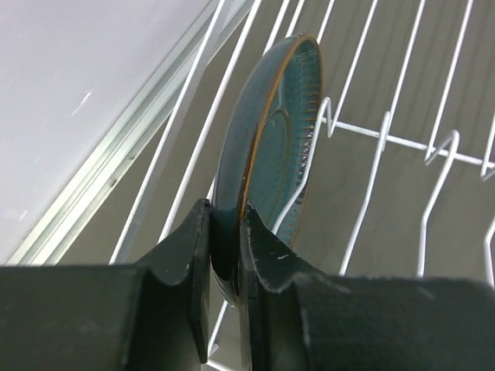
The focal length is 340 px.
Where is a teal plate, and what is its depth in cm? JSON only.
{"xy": [266, 145], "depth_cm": 17.3}
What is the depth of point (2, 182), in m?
0.257
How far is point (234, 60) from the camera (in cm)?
27.4
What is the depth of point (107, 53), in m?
0.271
